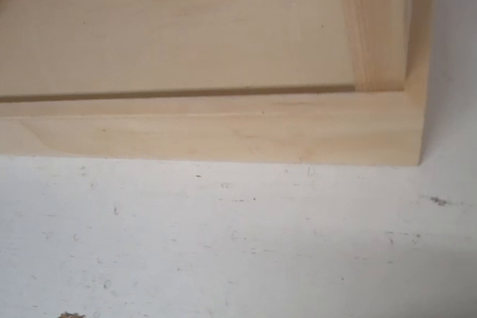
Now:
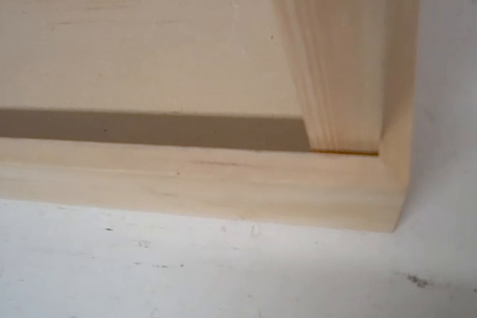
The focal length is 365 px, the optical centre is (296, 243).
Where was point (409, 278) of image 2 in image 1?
[432, 199]
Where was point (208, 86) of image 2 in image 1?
[272, 66]
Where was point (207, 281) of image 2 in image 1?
[274, 209]
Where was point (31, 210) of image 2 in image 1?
[139, 165]
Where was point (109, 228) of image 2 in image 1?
[198, 175]
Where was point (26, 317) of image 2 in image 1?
[138, 242]
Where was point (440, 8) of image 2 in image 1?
out of view
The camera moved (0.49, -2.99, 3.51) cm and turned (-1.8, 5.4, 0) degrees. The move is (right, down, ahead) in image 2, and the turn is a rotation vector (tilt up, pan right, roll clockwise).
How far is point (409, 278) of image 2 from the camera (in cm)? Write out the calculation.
Same point in image 1: (432, 199)
Lens distortion: small
With the camera's turn undone = (432, 199) rotated by (1.8, -5.4, 0) degrees = (395, 189)
Shift in y = 189 - 278 = -89 px
Pixels from centre = 189 - 243 = -54 px
Depth = (focal length * move down - pixels from centre * move ahead) / shift = (365 * (-2.99) - (-54) * 3.51) / (-89) = (-1091.35 - (-189.54)) / (-89) = -901.81 / (-89) = 10.1 cm
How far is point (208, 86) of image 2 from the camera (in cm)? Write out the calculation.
Same point in image 1: (272, 66)
Lens distortion: small, but non-square pixels can throw off triangulation
Estimated depth ~ 13.2 cm
